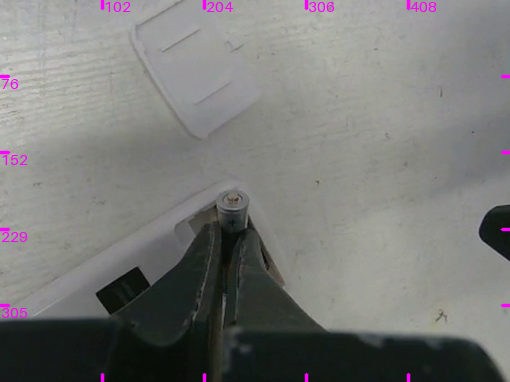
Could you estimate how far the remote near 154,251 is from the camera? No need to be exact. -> Approximately 16 cm
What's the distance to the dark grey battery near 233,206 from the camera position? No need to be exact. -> Approximately 14 cm
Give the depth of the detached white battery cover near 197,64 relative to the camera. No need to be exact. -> Approximately 18 cm
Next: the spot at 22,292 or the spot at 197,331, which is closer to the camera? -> The spot at 197,331
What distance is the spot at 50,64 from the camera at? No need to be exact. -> Approximately 16 cm
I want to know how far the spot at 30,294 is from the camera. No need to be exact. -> Approximately 16 cm
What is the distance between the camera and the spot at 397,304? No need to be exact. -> Approximately 23 cm
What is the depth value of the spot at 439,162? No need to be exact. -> Approximately 23 cm
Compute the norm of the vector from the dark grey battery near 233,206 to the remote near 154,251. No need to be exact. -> Approximately 4 cm
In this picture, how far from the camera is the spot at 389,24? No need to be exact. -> Approximately 21 cm
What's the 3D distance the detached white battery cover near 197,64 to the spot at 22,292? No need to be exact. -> Approximately 11 cm
